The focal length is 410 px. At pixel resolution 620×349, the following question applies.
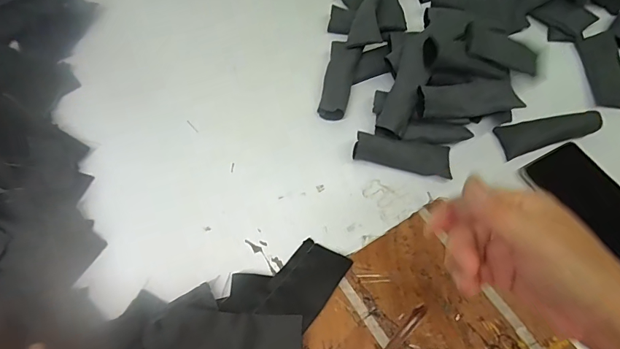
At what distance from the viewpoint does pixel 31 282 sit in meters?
0.378

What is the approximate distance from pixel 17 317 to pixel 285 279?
241mm

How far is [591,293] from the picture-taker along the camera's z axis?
218 mm

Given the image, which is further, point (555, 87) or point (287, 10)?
point (287, 10)

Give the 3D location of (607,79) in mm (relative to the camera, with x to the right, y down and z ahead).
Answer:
(355, -113, 488)

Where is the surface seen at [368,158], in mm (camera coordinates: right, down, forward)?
(65, -17, 452)

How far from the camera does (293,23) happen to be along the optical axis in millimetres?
571

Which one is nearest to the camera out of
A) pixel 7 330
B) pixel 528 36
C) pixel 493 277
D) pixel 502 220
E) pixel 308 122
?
pixel 502 220

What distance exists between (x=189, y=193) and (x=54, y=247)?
0.446 ft

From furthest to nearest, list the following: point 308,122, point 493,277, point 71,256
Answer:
1. point 308,122
2. point 71,256
3. point 493,277

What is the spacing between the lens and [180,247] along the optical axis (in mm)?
417

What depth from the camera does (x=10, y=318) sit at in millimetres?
363

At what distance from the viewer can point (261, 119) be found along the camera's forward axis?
19.31 inches

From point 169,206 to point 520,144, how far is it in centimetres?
38.8

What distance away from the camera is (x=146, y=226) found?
1.406 ft

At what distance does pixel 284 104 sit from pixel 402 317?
10.79 inches

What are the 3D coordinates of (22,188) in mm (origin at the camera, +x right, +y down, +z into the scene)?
(-278, 14, 394)

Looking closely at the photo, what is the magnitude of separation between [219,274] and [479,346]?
245 mm

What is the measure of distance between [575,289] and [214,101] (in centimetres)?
41.7

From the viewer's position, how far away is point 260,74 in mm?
522

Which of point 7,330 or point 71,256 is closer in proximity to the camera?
point 7,330

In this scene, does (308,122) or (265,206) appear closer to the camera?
(265,206)

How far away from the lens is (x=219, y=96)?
0.511 m
